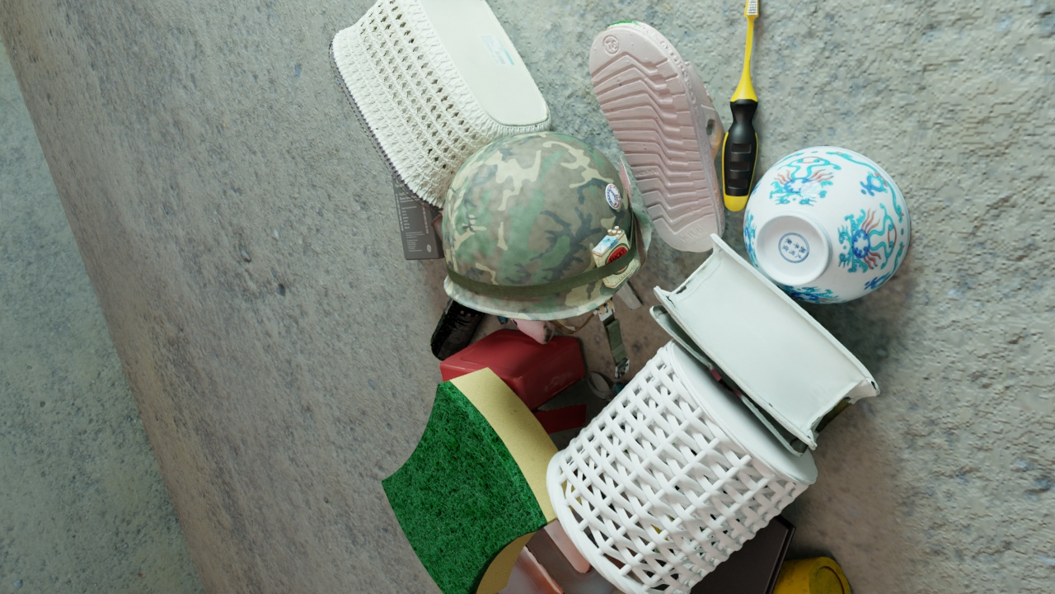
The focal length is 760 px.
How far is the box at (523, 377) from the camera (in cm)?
96.8
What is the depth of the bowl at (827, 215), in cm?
66.0
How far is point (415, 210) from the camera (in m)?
0.988
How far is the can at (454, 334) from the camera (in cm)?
106.5
